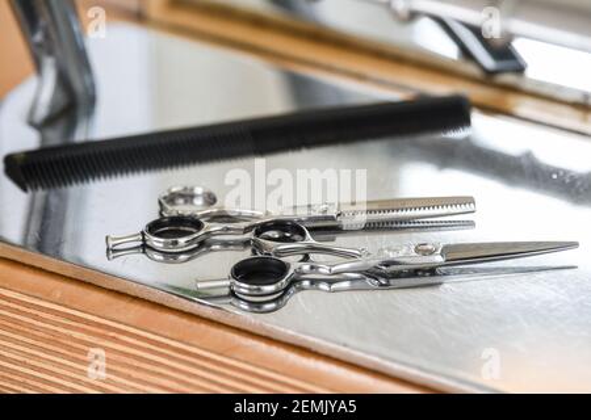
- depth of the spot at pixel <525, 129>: 879 mm
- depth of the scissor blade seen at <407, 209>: 772 mm
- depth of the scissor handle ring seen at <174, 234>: 770 mm
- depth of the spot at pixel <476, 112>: 901 mm
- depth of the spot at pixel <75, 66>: 912 mm
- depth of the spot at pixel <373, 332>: 702 mm
